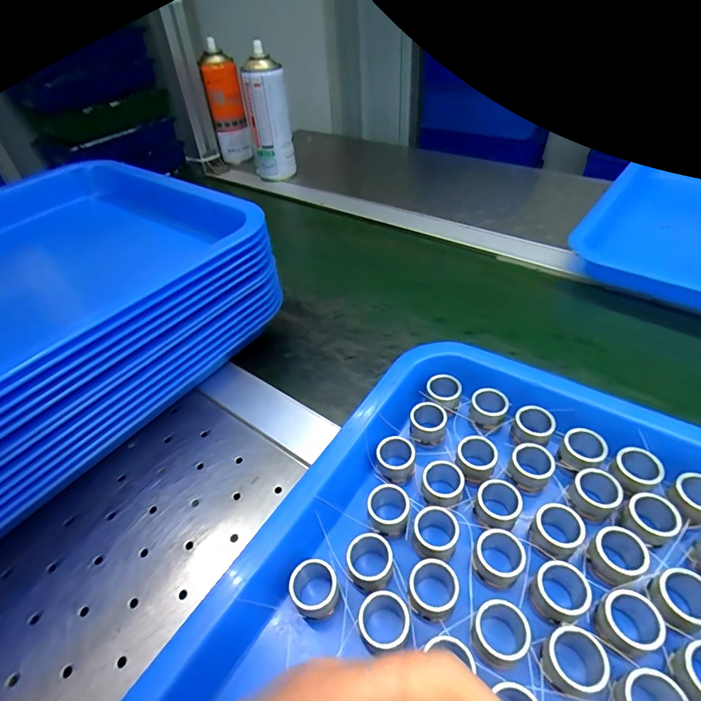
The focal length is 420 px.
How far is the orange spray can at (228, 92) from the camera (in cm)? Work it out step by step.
Edge pixels: (210, 35), (241, 163)
Real size: about 23.1 cm
Size in the image = sqrt((241 - 210)^2 + (163 - 35)^2) = 132 px
Depth = focal length * real size / size in the image = 420 * 23.1 / 132 = 73.5 cm
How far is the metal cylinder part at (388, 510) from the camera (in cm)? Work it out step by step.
Edge pixels: (388, 483), (388, 536)
Real size: about 3.2 cm
Size in the image = 536 - 483 = 53 px
Depth = focal length * real size / size in the image = 420 * 3.2 / 53 = 25.4 cm
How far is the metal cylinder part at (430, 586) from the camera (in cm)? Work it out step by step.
Edge pixels: (433, 558), (433, 621)
Real size: about 3.3 cm
Size in the image = 621 - 558 = 63 px
Depth = focal length * real size / size in the image = 420 * 3.3 / 63 = 22.0 cm
